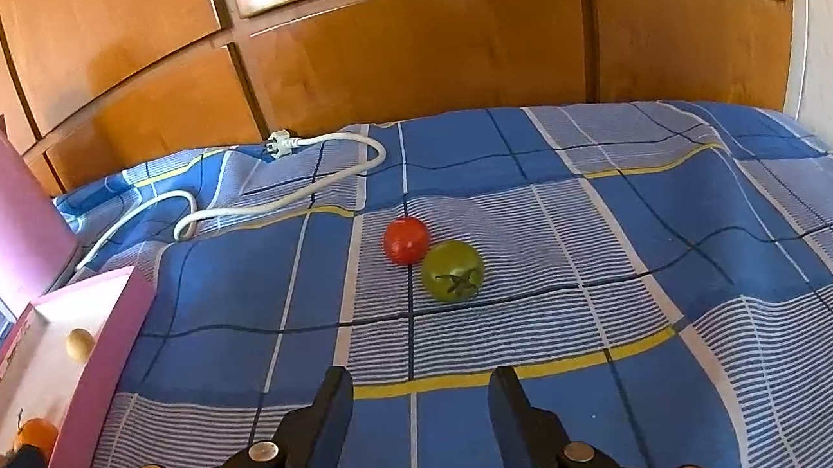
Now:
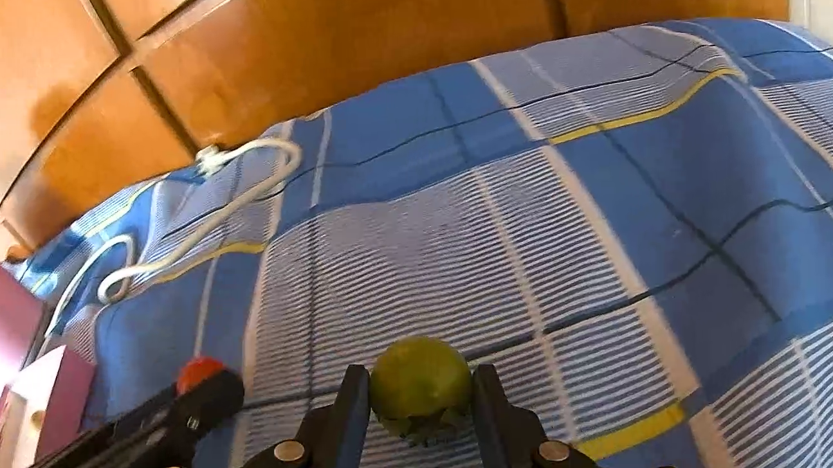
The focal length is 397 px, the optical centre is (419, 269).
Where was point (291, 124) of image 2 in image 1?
[367, 127]
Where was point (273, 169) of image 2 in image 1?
[355, 158]
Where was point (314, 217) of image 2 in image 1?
[406, 200]
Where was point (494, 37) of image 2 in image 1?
[540, 92]
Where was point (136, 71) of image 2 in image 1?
[231, 46]
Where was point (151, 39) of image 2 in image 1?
[254, 22]
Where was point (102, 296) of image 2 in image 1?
[175, 232]
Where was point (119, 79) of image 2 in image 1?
[213, 48]
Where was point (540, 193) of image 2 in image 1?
[577, 207]
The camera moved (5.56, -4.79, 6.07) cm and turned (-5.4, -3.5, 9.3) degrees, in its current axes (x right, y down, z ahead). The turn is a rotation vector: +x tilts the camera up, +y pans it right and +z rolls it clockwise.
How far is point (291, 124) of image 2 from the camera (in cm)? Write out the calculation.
In image 1: (367, 127)
Lens distortion: too large to triangulate
Estimated depth ≈ 31.9 cm
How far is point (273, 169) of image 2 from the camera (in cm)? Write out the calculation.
In image 1: (355, 158)
Lens distortion: too large to triangulate
Estimated depth ≈ 27.1 cm
